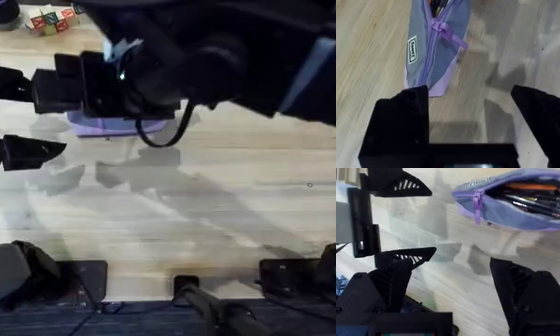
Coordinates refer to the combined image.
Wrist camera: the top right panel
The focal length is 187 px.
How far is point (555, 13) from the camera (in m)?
0.357
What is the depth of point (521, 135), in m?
0.296
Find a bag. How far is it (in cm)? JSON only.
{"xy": [437, 34], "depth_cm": 24.0}
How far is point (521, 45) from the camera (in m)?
0.340
